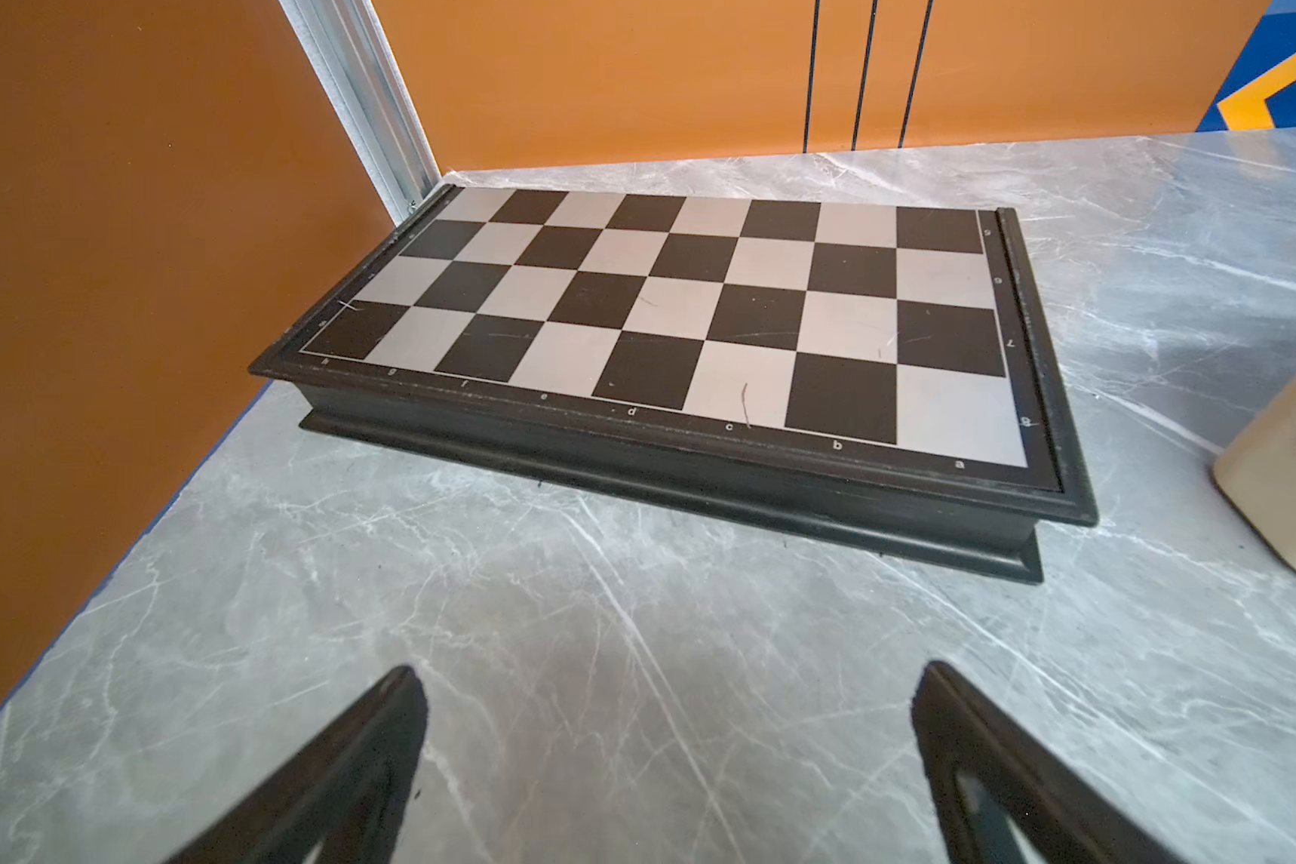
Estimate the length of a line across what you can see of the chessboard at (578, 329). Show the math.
Real size ≈ 30.5 cm
Opposite edges: (307, 314), (1033, 355)
Size in the image = √((1033 − 307)² + (355 − 314)²) = 727 px
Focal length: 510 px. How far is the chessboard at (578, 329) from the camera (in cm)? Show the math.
Distance from the camera = focal length × real size / size in the image = 510 × 30.5 / 727 = 21.4 cm
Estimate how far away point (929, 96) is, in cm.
37.4
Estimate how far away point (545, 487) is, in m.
0.210
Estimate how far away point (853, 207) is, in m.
0.254
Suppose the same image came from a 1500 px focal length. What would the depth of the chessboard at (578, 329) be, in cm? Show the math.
Distance from the camera = focal length × real size / size in the image = 1500 × 30.5 / 727 = 62.9 cm
